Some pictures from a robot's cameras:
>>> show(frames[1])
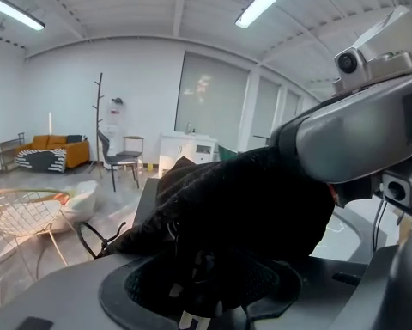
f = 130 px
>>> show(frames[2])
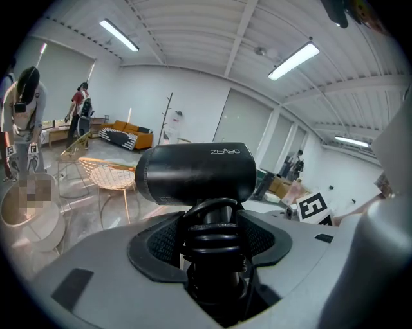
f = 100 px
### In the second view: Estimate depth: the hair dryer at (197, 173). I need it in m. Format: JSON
{"estimate_m": 0.09}

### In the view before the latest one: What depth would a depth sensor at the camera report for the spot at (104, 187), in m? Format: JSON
{"estimate_m": 1.57}

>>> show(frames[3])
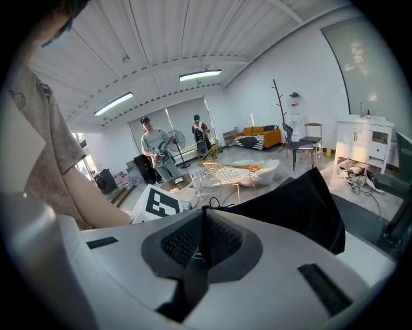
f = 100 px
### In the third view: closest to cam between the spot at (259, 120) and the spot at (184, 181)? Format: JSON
{"estimate": "spot at (184, 181)"}

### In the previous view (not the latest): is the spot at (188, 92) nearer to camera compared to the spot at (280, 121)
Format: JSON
{"estimate": true}

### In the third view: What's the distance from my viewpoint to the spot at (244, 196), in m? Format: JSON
{"estimate_m": 1.31}

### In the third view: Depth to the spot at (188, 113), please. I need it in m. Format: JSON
{"estimate_m": 3.86}

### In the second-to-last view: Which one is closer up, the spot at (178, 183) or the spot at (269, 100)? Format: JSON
{"estimate": "spot at (178, 183)"}

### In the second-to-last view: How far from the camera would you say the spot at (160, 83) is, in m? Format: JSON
{"estimate_m": 2.28}

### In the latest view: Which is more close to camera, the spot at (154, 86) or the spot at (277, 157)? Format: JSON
{"estimate": "spot at (277, 157)"}

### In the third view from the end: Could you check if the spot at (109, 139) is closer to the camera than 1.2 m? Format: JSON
{"estimate": false}

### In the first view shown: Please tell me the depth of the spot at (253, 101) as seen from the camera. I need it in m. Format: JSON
{"estimate_m": 3.08}

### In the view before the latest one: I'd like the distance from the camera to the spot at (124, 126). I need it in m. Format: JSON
{"estimate_m": 2.42}

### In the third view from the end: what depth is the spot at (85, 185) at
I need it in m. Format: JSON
{"estimate_m": 1.09}

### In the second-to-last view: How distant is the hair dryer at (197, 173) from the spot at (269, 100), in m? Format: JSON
{"estimate_m": 3.89}

